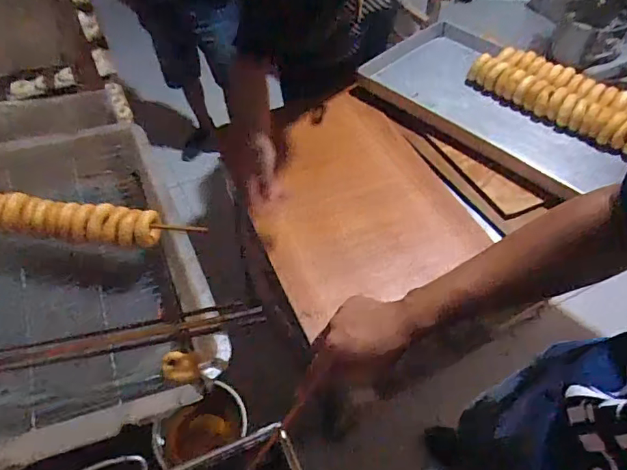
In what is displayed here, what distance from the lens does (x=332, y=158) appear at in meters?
1.130

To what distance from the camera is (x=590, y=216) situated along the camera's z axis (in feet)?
1.662

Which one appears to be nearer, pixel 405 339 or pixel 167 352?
pixel 405 339

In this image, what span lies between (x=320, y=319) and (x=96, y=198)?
628mm

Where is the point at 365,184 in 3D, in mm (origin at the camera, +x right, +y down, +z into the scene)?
(113, -113, 1079)

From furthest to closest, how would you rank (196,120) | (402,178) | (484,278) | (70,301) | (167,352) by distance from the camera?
(196,120), (402,178), (70,301), (167,352), (484,278)

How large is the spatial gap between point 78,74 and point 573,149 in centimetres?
123.5

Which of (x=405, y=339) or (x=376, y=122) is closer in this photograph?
(x=405, y=339)

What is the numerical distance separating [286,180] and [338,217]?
0.505ft

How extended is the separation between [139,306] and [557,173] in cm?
94.0

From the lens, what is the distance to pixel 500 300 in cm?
54.5

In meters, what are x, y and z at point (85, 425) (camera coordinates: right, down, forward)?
(-0.322, 0.269, 0.676)

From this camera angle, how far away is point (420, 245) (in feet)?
3.203

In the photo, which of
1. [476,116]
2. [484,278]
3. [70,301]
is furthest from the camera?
[476,116]

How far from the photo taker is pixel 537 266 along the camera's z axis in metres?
0.524

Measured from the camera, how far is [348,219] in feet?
3.372

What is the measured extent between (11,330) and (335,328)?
0.657 metres

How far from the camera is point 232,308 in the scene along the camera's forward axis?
787 millimetres

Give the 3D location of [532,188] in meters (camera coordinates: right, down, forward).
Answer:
(0.467, -0.101, 1.070)

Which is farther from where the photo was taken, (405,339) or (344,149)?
(344,149)

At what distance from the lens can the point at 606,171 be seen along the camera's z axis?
1115 mm

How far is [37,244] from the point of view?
92.4 cm

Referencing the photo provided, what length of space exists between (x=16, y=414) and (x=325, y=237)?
2.061 feet
